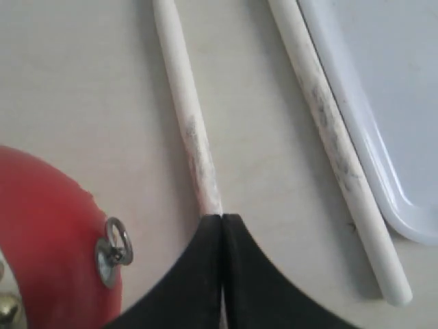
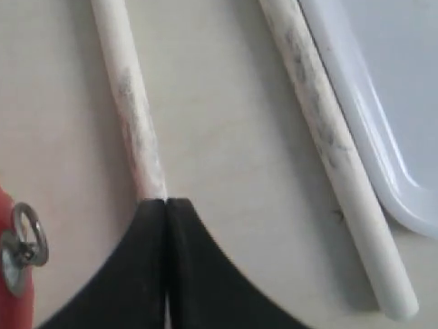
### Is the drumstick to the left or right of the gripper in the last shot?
right

